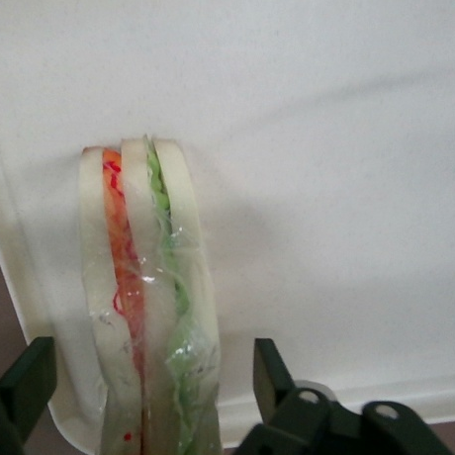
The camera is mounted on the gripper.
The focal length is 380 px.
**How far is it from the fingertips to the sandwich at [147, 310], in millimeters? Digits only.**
23

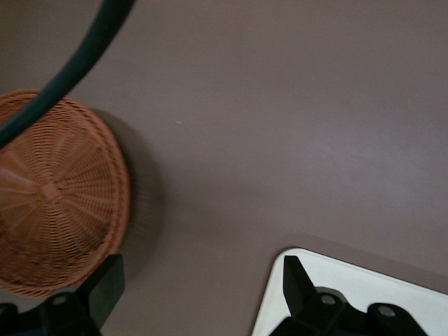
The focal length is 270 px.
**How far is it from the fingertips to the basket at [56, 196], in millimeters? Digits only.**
348

